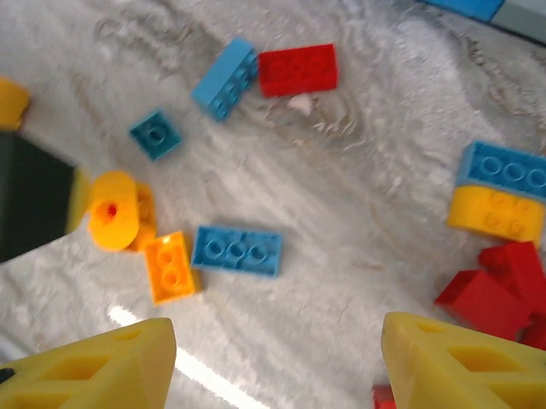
The blue brick @ (230,77) lies ahead of the gripper tips, along the gripper axis, by 216 millimetres.
Relative to the jaws, the side-to-side position of the light-blue lego @ (516,172) is 174 millimetres to the right.
The lateral and vertical move bringing the gripper in line with the blue brick @ (230,77) is 35 millimetres to the left and 51 millimetres up.
The light-blue lego @ (516,172) appears at a camera distance of 237 millimetres.
